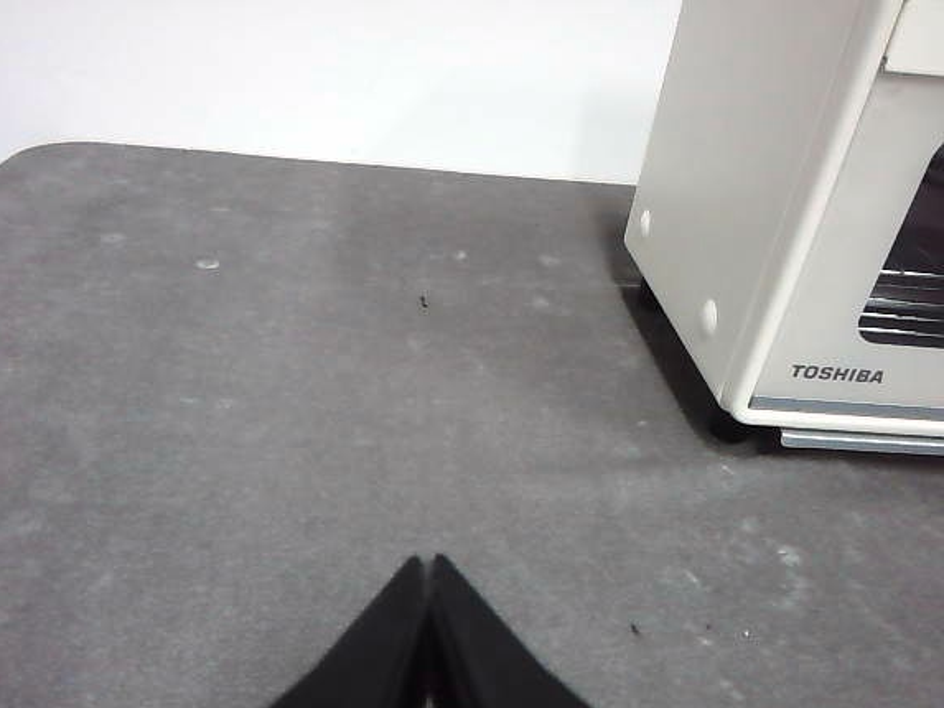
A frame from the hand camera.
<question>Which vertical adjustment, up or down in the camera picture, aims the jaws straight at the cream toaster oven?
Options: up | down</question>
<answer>up</answer>
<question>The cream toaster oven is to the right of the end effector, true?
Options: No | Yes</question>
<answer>Yes</answer>
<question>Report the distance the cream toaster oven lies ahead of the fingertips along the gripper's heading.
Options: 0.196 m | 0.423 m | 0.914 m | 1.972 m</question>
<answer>0.196 m</answer>
